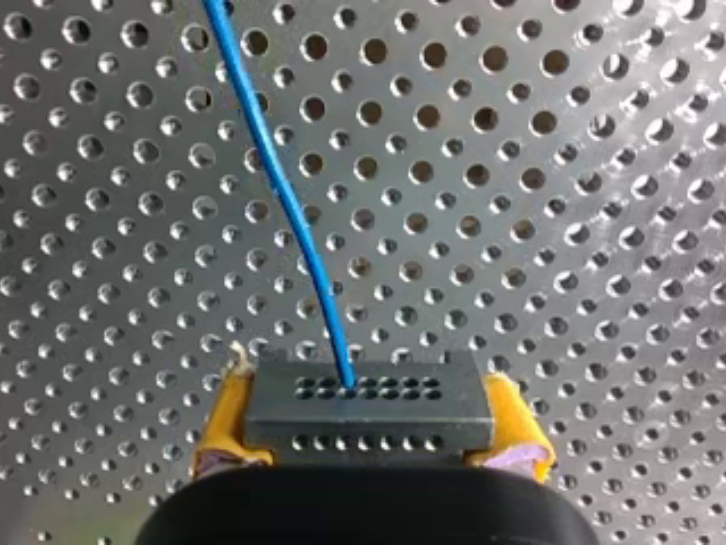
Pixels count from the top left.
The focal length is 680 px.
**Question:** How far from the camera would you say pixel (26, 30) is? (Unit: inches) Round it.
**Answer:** Somewhere near 9 inches.

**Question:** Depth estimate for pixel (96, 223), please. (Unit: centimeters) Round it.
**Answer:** Approximately 26 centimeters.

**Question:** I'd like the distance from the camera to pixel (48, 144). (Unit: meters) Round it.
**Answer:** 0.25 meters.

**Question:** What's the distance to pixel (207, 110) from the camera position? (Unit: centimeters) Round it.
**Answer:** Roughly 24 centimeters from the viewpoint.

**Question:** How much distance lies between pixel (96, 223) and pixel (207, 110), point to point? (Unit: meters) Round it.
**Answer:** Somewhere around 0.06 meters.

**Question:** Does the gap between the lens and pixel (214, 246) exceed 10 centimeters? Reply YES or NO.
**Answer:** YES

